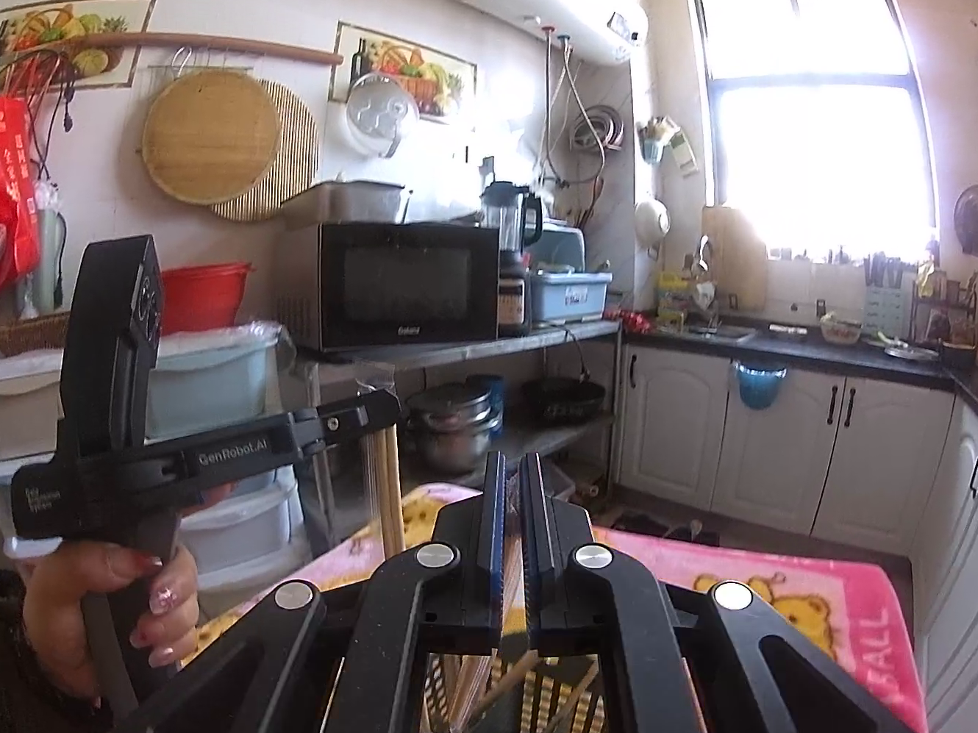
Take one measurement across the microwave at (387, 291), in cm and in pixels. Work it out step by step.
Physical size ≈ 24.8 cm
Edges: (385, 222), (389, 344)
Size in the image = √((389 - 385)² + (344 - 222)²) = 122 px
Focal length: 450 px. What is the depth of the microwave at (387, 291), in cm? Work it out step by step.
Distance = focal length · physical size / size in the image = 450 · 24.8 / 122 = 91.5 cm
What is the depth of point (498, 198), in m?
1.229
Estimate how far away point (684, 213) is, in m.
1.953
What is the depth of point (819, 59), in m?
1.432
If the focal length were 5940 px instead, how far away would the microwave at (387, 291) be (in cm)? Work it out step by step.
Distance = focal length · physical size / size in the image = 5940 · 24.8 / 122 = 1207.5 cm
